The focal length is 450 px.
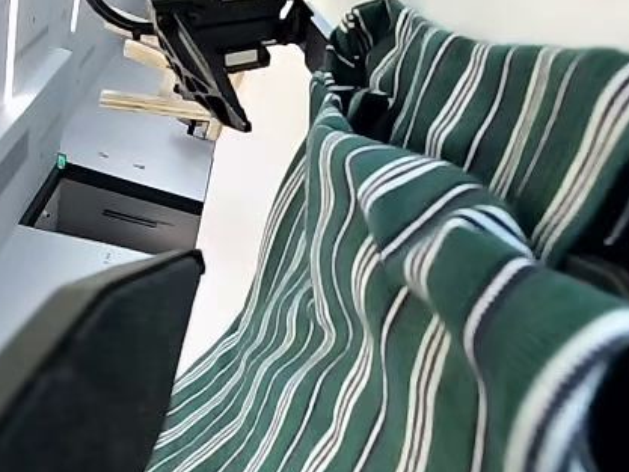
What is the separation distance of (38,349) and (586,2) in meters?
0.154

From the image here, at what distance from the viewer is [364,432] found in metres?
0.132

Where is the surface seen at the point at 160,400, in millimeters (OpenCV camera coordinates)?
(-27, 29, 80)

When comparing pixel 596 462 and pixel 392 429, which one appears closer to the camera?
pixel 596 462

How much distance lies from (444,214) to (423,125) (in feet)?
0.239

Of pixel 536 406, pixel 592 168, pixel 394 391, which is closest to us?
pixel 536 406

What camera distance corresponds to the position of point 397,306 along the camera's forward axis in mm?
126

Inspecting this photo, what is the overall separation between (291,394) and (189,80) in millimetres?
210

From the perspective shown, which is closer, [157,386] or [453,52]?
[157,386]

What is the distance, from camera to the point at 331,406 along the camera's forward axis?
154 millimetres

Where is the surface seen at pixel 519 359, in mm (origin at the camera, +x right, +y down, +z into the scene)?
(29, 17, 63)

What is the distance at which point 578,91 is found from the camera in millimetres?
103

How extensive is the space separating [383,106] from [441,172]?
9.8cm

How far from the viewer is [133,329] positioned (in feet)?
0.235

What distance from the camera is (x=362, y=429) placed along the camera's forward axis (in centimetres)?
13.4

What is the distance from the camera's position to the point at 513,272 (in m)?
0.069

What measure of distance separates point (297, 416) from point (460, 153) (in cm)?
11.3

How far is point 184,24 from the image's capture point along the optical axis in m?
0.277

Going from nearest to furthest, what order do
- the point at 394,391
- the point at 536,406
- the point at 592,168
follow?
the point at 536,406 → the point at 592,168 → the point at 394,391

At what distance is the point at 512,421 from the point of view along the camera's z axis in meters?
0.067

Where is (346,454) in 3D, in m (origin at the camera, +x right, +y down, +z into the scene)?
(0.010, 0.066, 0.136)

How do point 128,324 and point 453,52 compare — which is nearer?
point 128,324

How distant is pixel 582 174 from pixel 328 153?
0.093 m
